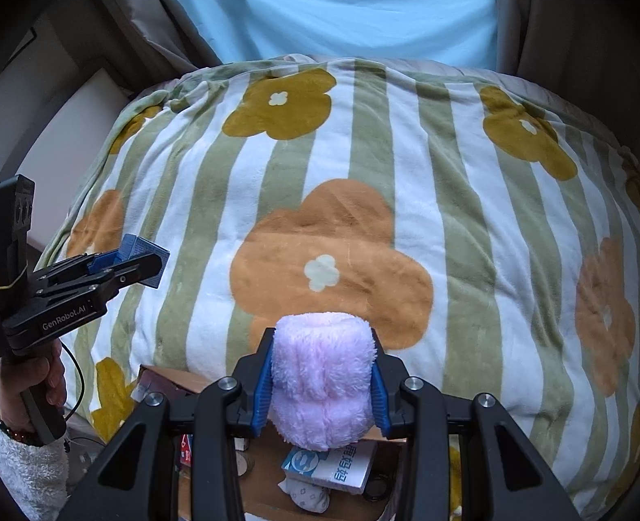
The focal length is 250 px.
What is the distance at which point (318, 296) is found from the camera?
0.288 m

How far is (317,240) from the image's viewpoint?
0.318m

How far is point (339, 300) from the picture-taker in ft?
0.925

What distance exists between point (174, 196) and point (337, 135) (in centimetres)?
30.0

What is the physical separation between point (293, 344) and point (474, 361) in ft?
0.734

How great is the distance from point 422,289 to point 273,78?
1.752ft

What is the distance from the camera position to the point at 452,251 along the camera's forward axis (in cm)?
27.7

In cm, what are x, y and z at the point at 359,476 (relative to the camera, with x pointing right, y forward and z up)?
(3.5, 15.8, -18.9)

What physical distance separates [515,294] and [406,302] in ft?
0.487

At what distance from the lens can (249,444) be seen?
0.777 ft

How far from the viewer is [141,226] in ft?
1.276

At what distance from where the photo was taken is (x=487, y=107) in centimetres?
35.0

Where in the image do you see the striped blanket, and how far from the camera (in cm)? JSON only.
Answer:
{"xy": [460, 198], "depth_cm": 30.3}

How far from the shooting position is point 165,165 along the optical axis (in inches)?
15.76

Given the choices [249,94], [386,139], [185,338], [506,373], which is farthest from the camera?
[249,94]

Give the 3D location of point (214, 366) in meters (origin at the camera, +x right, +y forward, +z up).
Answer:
(-0.133, 0.275, -0.131)

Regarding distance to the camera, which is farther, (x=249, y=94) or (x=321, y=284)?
(x=249, y=94)

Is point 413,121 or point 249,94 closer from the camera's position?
point 413,121
